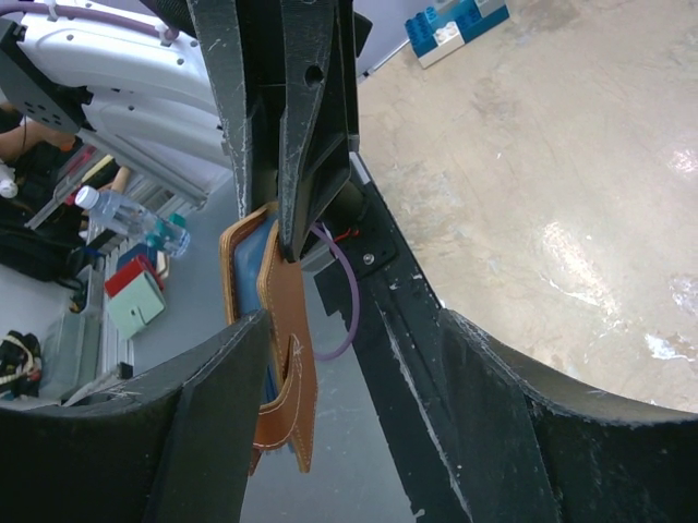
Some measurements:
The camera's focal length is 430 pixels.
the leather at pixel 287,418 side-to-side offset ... 0.026 meters left.
